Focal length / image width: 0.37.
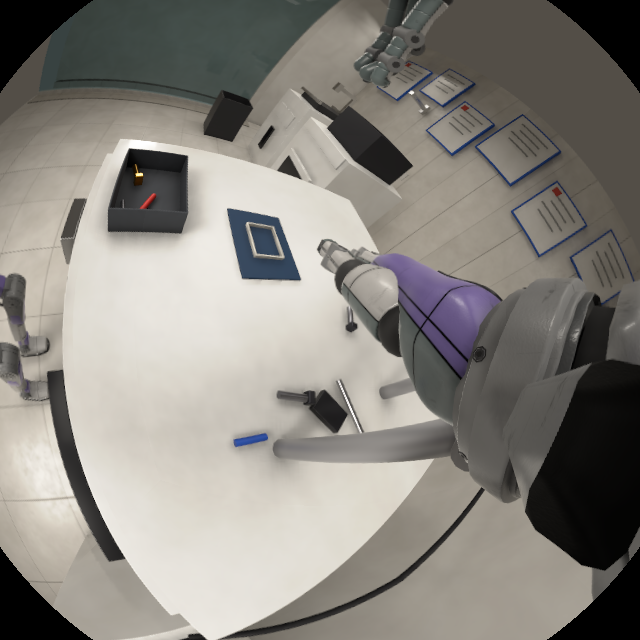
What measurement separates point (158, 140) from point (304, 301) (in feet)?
7.661

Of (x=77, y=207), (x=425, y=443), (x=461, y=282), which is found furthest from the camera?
(x=77, y=207)

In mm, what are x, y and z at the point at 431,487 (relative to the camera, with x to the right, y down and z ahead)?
(665, 999, 1053)

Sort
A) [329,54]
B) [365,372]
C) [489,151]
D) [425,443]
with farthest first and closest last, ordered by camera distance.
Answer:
[329,54], [489,151], [365,372], [425,443]

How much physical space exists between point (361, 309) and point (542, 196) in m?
2.568

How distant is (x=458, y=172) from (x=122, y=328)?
281.6 cm

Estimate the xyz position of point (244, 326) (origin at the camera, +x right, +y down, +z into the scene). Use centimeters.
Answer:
(-10.5, 0.9, 31.8)

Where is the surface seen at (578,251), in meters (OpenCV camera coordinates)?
(2.235, -0.592, 1.089)

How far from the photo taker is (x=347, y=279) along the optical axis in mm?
114

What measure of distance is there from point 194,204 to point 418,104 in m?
3.050

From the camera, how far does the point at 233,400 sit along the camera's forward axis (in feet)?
0.863

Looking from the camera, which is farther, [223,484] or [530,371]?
[223,484]

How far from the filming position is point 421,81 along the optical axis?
5.729 feet

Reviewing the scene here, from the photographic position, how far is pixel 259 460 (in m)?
0.247

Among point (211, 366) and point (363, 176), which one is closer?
point (211, 366)

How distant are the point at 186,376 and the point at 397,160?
4.940 feet

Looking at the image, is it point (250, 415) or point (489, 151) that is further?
point (489, 151)

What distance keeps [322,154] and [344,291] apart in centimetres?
135.6

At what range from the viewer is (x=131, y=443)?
6.46 inches

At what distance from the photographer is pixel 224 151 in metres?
1.851

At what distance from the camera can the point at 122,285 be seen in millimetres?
220

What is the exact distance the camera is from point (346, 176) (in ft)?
3.555

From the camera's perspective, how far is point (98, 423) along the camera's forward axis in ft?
0.485
